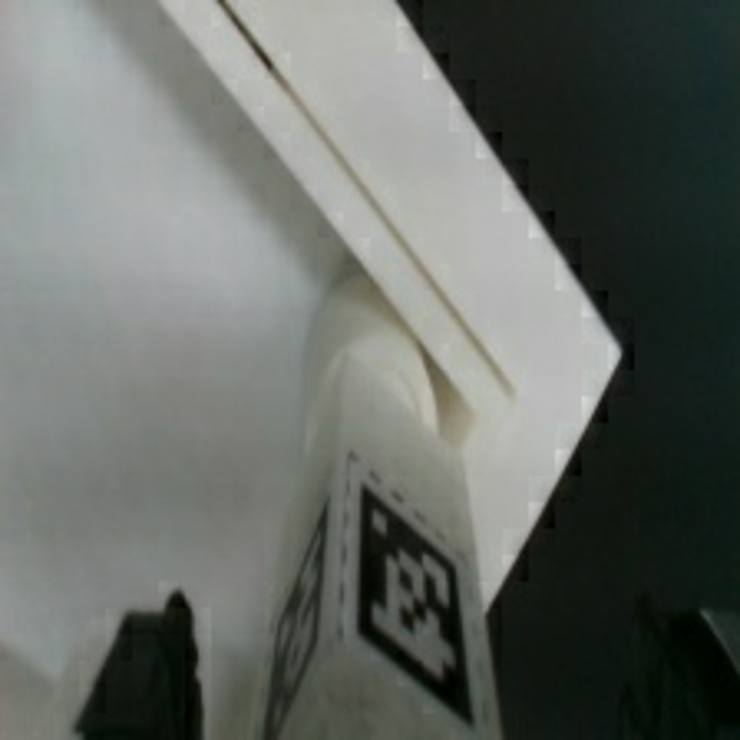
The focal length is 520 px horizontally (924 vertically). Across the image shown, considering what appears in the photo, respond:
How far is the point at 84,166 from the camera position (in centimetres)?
12.9

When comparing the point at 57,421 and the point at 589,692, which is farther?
the point at 589,692

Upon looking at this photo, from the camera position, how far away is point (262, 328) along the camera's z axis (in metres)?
0.145

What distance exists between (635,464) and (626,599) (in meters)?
0.033

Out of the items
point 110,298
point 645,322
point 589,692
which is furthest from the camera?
point 589,692

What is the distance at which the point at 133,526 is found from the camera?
0.153 metres

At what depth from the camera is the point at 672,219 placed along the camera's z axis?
0.518 feet

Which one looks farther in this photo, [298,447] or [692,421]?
[692,421]

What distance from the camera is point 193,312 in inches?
5.56

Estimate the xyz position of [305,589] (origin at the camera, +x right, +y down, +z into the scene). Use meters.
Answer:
(-0.012, 0.021, 0.087)

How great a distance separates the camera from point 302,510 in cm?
10.5

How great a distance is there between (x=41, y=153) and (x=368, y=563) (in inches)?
4.04

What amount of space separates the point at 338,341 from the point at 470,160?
0.126ft

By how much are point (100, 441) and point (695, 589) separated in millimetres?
206

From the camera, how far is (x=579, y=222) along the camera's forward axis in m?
0.154

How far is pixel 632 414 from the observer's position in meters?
0.173

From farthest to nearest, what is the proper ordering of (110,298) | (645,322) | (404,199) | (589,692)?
1. (589,692)
2. (645,322)
3. (110,298)
4. (404,199)

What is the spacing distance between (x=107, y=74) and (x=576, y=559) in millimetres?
166

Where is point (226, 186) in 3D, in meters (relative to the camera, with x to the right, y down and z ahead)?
(-0.038, -0.026, 0.135)

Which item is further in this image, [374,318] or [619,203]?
[619,203]

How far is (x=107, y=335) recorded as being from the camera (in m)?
0.139

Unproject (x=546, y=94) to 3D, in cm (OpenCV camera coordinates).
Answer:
(4.7, -4.2, 14.3)

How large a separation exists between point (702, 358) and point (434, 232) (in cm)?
10.8
